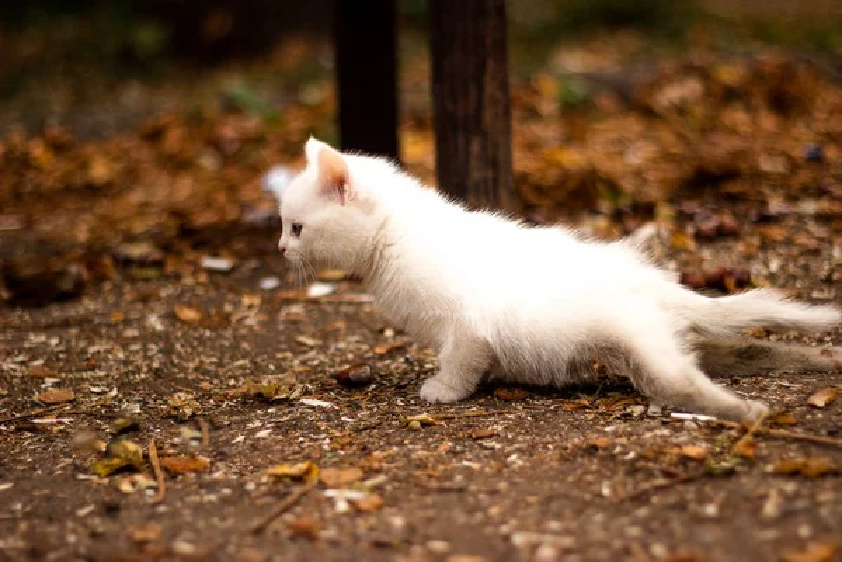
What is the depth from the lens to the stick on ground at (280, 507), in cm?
251.2
